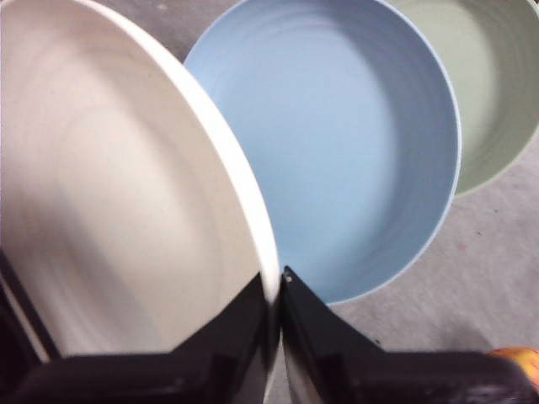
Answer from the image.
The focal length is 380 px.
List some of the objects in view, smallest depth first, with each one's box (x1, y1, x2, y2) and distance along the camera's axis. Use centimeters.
blue bowl: [185, 0, 461, 303], 24.1 cm
green bowl: [388, 0, 539, 194], 31.8 cm

